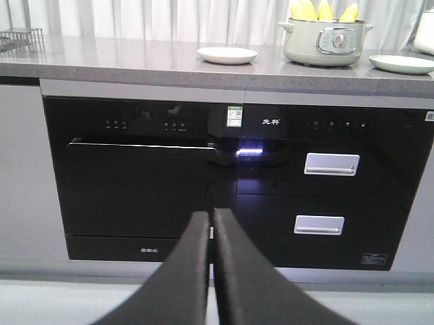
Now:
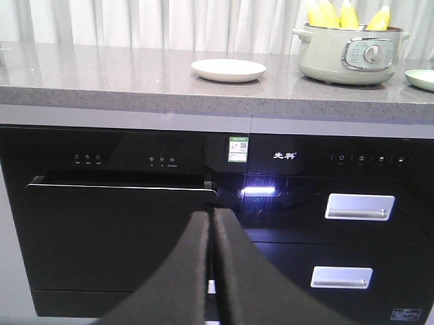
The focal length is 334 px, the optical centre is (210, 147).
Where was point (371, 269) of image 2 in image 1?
[343, 218]
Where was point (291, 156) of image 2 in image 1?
[276, 122]
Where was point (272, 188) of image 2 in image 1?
[261, 149]
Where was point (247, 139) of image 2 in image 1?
[241, 107]
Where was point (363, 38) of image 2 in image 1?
[333, 29]
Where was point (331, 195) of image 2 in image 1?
[308, 154]
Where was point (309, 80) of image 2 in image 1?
[293, 64]
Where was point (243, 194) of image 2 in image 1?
[238, 154]
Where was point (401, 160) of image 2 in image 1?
[363, 125]
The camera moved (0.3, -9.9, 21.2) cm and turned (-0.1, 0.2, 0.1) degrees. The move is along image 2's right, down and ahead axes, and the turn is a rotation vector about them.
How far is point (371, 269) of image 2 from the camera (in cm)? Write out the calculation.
Same point in image 1: (343, 218)
Lens distortion: small
Corrected for the turn = (343, 218) rotated by (0.1, -0.2, -0.1) degrees = (342, 217)
Parallax in y = 217 − 269 = -52 px
Pixels from centre = 217 − 147 = 70 px
Depth = (focal length × move down − pixels from centre × move ahead) ÷ parallax = (334 × (-9.9) − 70 × 21.2) ÷ (-52) = (-3306.6 − 1484) ÷ (-52) = -4790.6 ÷ (-52) = 92.1 cm
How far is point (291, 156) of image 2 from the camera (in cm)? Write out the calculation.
Same point in image 1: (276, 122)
Lens distortion: small
Corrected for the turn = (276, 122) rotated by (0.1, -0.2, -0.1) degrees = (275, 121)
Parallax in y = 121 − 156 = -35 px
Pixels from centre = 121 − 147 = -26 px
Depth = (focal length × move down − pixels from centre × move ahead) ÷ parallax = (334 × (-9.9) − (-26) × 21.2) ÷ (-35) = (-3306.6 − (-551.2)) ÷ (-35) = -2755.4 ÷ (-35) = 78.7 cm
